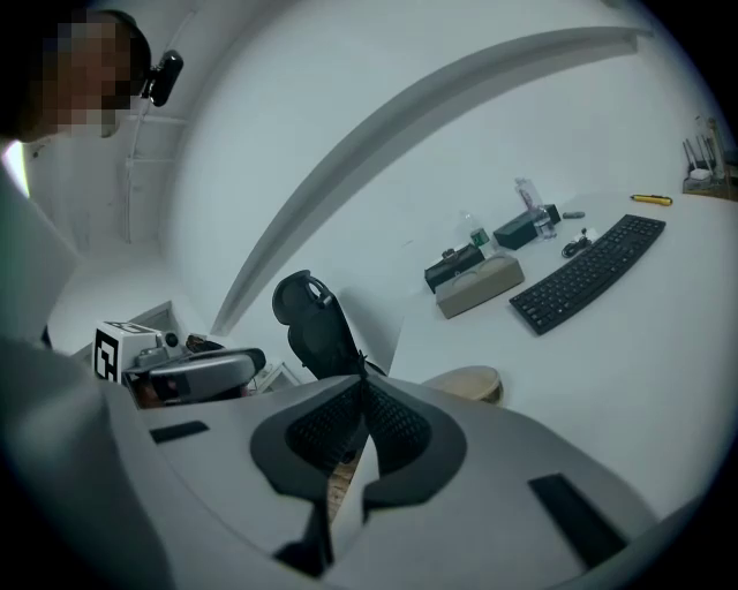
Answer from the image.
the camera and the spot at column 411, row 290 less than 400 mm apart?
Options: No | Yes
No

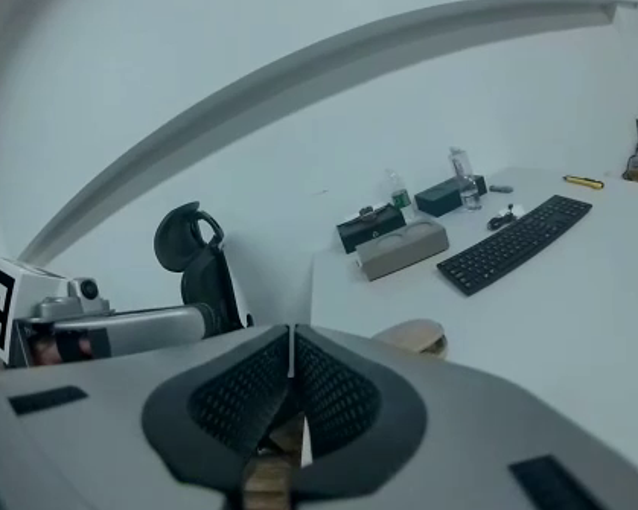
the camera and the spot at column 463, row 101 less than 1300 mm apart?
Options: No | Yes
Yes

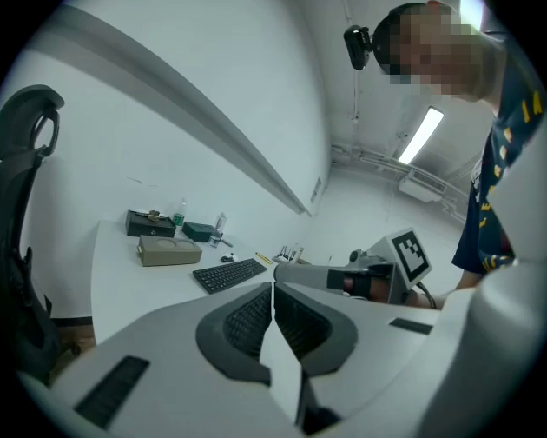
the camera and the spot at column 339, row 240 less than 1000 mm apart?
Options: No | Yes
No

